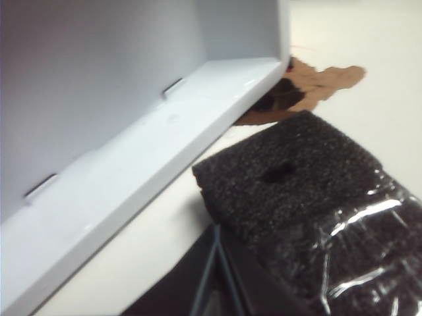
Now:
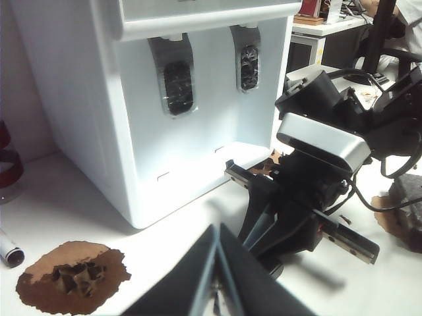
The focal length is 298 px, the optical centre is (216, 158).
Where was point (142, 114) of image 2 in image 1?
out of view
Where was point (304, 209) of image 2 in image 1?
out of view
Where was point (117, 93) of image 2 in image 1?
out of view
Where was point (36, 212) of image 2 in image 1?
out of view
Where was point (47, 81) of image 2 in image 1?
out of view
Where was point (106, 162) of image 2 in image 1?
out of view
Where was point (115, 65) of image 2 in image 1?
out of view
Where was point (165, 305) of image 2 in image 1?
on the gripper
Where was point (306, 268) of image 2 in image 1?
out of view
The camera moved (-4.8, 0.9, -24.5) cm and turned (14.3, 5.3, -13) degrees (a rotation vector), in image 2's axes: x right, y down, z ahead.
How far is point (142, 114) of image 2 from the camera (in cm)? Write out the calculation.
Same point in image 1: out of view, so can't triangulate
Depth ≈ 32.6 cm
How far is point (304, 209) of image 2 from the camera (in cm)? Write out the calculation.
Same point in image 1: out of view, so can't triangulate
Depth ≈ 26.9 cm
